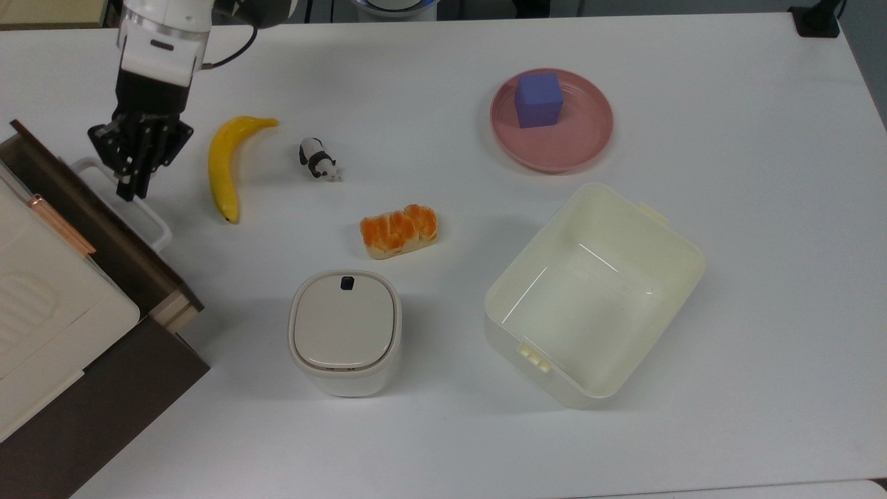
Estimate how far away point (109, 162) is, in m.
0.71
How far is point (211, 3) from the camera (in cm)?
65.0
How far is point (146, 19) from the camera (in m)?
0.62
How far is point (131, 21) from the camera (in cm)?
62.2
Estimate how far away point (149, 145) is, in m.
0.73
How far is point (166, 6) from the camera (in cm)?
62.0
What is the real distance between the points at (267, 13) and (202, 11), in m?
0.10
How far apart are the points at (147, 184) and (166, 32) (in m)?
0.21
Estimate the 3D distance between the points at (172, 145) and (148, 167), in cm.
3.9
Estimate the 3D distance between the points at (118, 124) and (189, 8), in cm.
15.2
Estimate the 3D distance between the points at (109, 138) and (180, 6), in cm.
16.4
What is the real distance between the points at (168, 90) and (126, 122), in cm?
5.9
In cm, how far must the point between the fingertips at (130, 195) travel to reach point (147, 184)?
2.4
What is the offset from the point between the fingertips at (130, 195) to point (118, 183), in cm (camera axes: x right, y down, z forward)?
-0.1, -1.3, -2.6
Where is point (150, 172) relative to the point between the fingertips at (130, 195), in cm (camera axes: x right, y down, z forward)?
2.6, -2.8, -0.3
